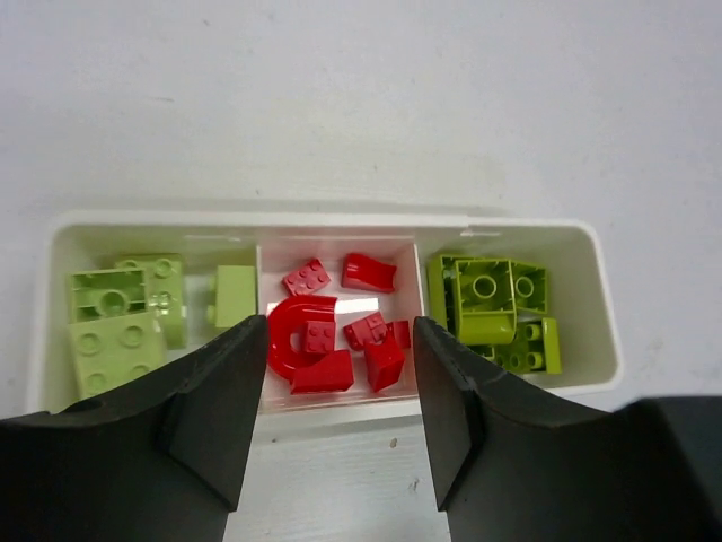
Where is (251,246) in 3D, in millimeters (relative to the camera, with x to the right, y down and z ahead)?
(-58, -16, 226)

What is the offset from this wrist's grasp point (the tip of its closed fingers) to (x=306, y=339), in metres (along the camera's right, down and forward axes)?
(-0.025, 0.017, 0.087)

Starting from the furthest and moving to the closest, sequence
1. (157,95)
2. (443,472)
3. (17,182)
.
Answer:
(157,95), (17,182), (443,472)

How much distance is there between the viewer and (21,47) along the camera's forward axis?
25.5cm

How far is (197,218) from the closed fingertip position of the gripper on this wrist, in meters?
0.095

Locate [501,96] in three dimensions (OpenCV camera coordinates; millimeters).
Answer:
(108, -142, 344)

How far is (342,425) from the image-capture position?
255 millimetres

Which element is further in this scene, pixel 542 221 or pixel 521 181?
pixel 521 181

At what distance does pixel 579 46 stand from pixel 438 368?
0.391 metres

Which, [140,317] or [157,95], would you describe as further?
[157,95]

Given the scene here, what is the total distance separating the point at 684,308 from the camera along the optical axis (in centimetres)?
34.6

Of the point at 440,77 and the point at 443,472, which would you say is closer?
the point at 443,472

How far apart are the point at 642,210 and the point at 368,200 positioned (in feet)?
0.769

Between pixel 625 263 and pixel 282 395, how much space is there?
0.908ft

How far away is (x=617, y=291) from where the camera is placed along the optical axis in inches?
13.05

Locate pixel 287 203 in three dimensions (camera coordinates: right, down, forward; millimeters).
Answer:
(-48, -46, 277)

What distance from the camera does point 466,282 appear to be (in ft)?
0.842

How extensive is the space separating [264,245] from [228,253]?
0.020 meters

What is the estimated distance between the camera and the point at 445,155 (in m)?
0.317

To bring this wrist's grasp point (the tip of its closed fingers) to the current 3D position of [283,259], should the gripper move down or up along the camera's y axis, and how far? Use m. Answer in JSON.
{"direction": "up", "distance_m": 0.027}

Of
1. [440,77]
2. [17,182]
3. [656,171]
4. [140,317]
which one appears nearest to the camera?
[140,317]

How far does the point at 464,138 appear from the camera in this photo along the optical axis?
32.5 centimetres

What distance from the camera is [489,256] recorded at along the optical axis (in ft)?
0.936

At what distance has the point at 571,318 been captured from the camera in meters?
0.273

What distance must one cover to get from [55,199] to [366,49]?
0.739ft

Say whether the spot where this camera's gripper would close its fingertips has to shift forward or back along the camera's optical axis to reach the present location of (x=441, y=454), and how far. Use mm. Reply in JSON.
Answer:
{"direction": "back", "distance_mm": 42}

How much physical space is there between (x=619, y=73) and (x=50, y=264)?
17.67 inches
